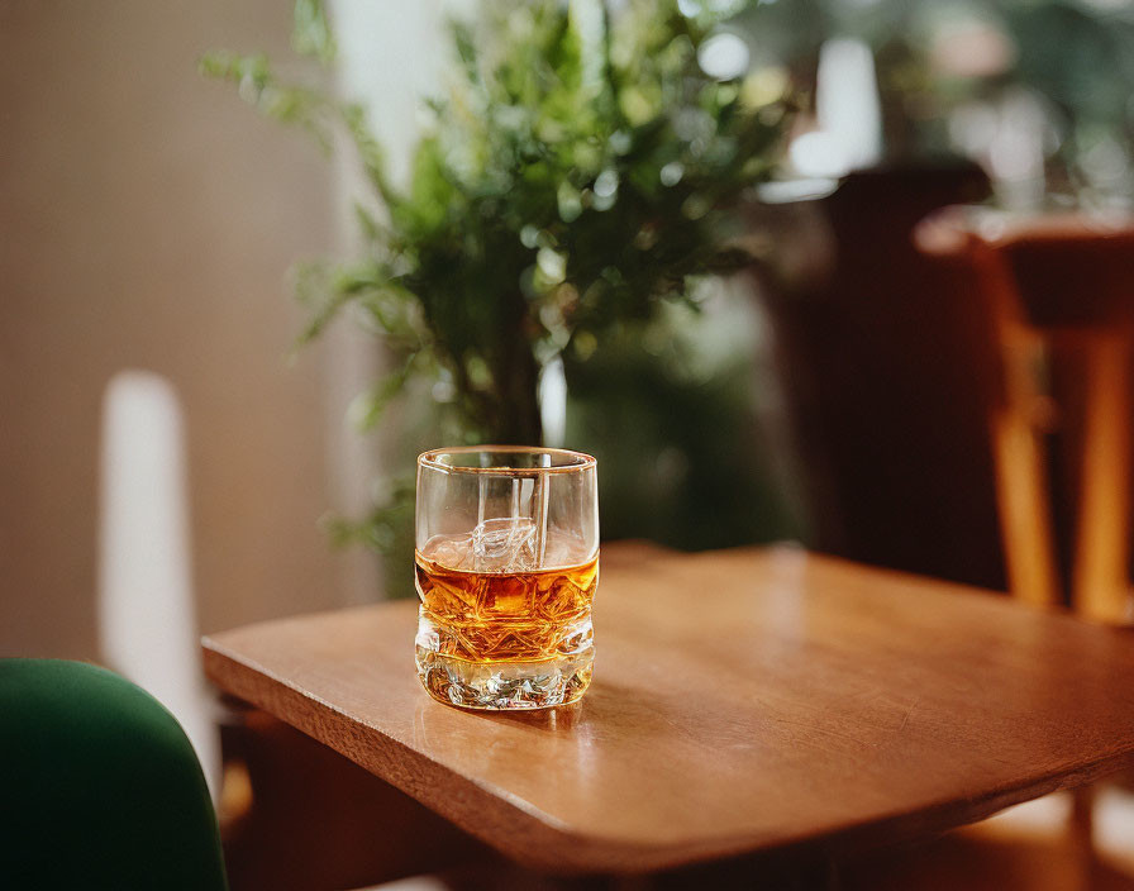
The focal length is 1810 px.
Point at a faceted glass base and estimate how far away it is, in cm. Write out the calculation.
Pixel: (505, 680)
Endpoints: (418, 676), (590, 681)
Span in pixels = √((590 - 418)² + (681 - 676)²) = 172 px
Real span ≈ 6.9 cm
Depth = focal length × real span / span in pixels = 1810 × 6.9 / 172 = 72.6 cm
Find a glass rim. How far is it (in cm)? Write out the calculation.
Pixel: (503, 468)
Endpoints: (418, 458), (598, 461)
Span in pixels = √((598 - 418)² + (461 - 458)²) = 180 px
Real span ≈ 7.5 cm
Depth = focal length × real span / span in pixels = 1810 × 7.5 / 180 = 75.4 cm
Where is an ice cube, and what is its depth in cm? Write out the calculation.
Pixel: (505, 544)
Endpoints: (472, 549), (535, 541)
Span in pixels = √((535 - 472)² + (549 - 541)²) = 64 px
Real span ≈ 2.6 cm
Depth = focal length × real span / span in pixels = 1810 × 2.6 / 64 = 73.5 cm
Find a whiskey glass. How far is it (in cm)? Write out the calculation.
Pixel: (505, 575)
Endpoints: (505, 706), (508, 446)
Span in pixels = √((508 - 505)² + (706 - 446)²) = 260 px
Real span ≈ 10.5 cm
Depth = focal length × real span / span in pixels = 1810 × 10.5 / 260 = 73.1 cm
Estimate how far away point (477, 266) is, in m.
0.941
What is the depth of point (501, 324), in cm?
95.7
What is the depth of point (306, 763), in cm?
84.9
